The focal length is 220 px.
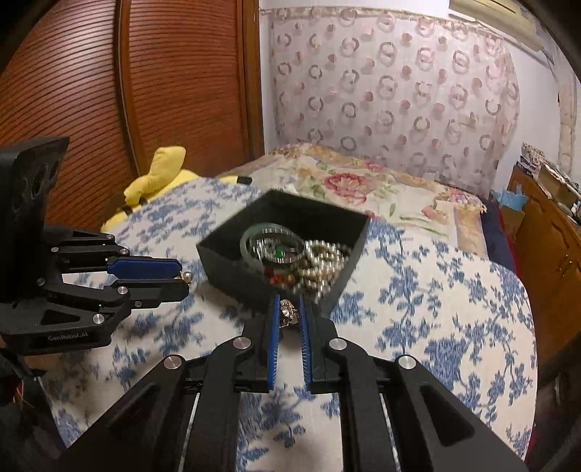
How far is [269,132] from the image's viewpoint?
213.2cm

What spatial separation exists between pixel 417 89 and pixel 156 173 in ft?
6.287

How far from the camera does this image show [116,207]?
0.499m

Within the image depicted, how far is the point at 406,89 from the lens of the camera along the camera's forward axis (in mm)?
1311

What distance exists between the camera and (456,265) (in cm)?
23.7

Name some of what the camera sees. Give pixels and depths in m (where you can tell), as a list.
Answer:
- small ornate gold ring (288,314)
- green bangle (254,251)
- floral quilt (363,185): 1.043 m
- pearl necklace (320,261)
- yellow plush toy (160,182): 0.580 m
- black box (232,265): 0.174 m

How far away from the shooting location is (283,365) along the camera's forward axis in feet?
0.539

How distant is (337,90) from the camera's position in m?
1.608

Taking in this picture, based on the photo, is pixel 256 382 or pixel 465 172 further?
pixel 465 172

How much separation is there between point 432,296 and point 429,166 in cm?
191.4

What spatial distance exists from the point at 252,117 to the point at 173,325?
144.0cm

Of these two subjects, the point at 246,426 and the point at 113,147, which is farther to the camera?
the point at 113,147

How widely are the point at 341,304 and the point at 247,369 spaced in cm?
15.6

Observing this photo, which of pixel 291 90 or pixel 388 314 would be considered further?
pixel 291 90

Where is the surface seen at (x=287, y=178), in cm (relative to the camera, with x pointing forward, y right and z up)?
(105.9, -0.7, 32.5)

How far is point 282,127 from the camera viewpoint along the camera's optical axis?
6.833ft

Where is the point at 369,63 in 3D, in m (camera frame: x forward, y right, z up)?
(1.319, 0.666, 1.514)

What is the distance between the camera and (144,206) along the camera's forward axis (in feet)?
1.251
